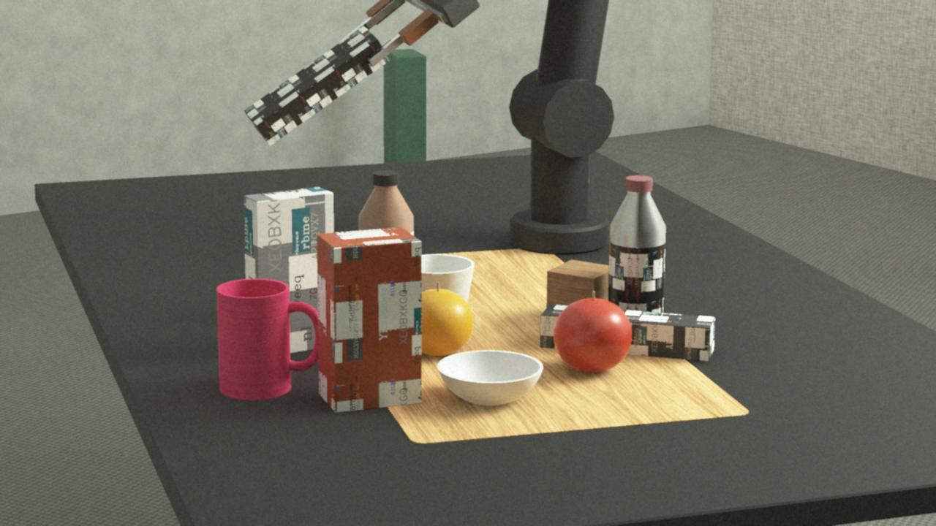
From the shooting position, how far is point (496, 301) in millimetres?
2328

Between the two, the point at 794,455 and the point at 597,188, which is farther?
the point at 597,188

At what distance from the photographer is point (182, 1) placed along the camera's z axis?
574.2cm

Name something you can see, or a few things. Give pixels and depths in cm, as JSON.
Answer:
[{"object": "mug", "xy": [258, 338], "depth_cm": 195.6}, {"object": "box", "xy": [369, 318], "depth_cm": 191.9}]

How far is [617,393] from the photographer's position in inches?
78.61

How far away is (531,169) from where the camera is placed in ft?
8.454

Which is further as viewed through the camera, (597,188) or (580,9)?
(597,188)

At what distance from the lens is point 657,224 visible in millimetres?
2156

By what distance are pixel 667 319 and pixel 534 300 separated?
252 millimetres

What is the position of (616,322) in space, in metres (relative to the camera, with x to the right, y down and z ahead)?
(0.156, 0.063, 2.032)

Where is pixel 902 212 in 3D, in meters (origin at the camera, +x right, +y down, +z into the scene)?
(1.285, -0.150, 5.686)

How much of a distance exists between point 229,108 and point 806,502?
4.370 m

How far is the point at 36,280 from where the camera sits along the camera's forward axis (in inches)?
192.43

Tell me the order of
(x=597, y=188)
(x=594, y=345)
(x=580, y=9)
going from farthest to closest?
1. (x=597, y=188)
2. (x=580, y=9)
3. (x=594, y=345)

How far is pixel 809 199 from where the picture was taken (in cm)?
584.5

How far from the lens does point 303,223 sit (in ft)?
6.874

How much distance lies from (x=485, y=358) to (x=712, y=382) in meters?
0.242

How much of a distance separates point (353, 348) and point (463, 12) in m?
0.638
